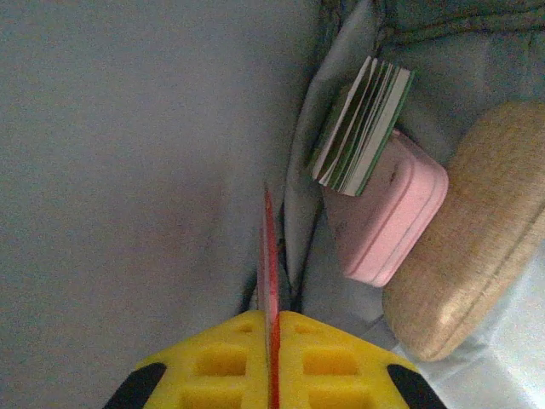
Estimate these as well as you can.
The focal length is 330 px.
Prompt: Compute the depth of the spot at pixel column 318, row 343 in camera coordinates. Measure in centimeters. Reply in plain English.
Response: The z-distance from the camera to the spot at pixel column 318, row 343 is 7.1 cm.

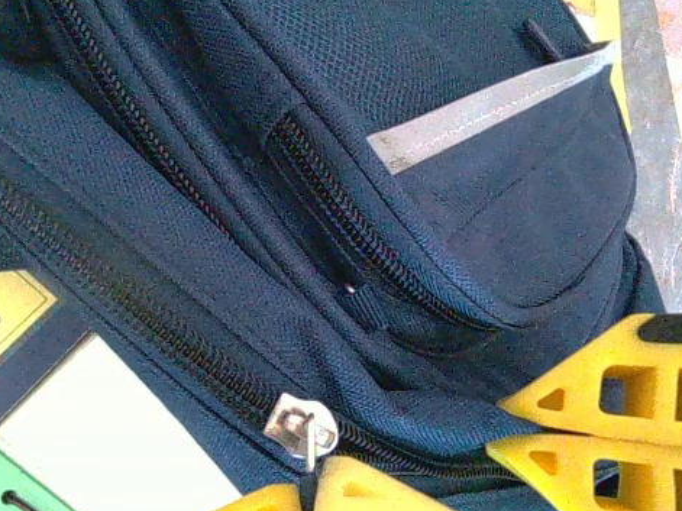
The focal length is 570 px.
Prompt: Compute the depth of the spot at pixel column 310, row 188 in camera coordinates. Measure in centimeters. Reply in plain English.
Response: The z-distance from the camera to the spot at pixel column 310, row 188 is 11.4 cm.

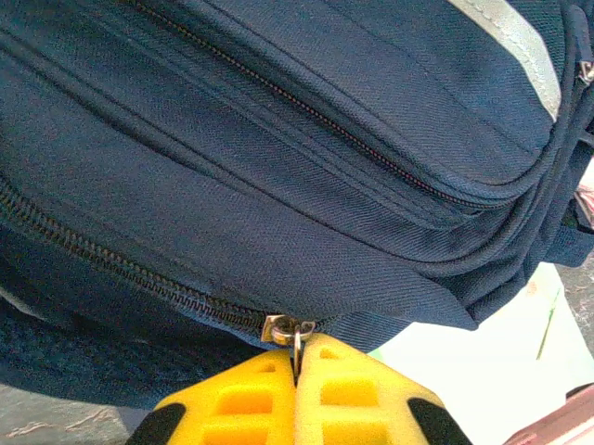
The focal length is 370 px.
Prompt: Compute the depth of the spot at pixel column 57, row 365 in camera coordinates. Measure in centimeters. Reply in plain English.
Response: The z-distance from the camera to the spot at pixel column 57, row 365 is 10.6 cm.

